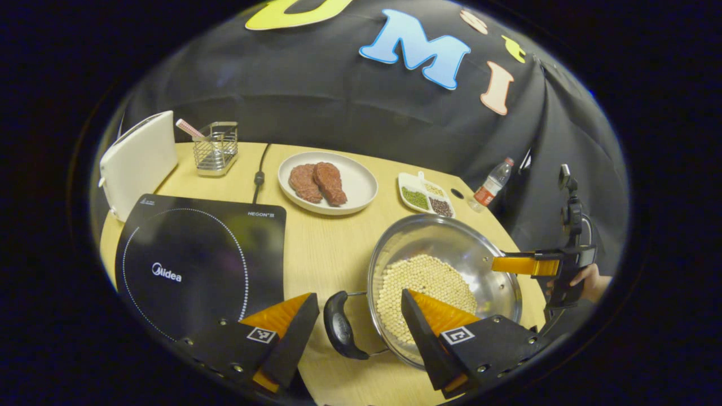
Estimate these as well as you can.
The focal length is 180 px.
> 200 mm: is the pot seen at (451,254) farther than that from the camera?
yes
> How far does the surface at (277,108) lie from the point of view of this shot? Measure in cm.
40.4 cm
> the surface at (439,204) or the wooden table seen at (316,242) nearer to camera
the wooden table seen at (316,242)
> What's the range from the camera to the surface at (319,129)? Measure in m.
0.496 m
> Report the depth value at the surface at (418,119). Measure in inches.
21.3 in
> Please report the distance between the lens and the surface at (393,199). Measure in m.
0.434 m
